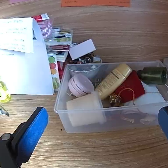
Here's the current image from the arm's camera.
<question>Camera-to-dark green bottle at x=154, y=74 range, in millimetres?</question>
<answer>280 mm</answer>
<question>Is the dark green bottle at x=154, y=74's width bigger than 66 mm? (yes/no)</question>
<answer>no</answer>
<question>The cream tape roll at x=85, y=111 and the pink jar at x=80, y=85: which is further from the camera?</question>
<answer>the pink jar</answer>
<question>How far away does the red pouch at x=130, y=86 sit from the point where this was shot, in millimetres?</question>
<answer>300 mm</answer>
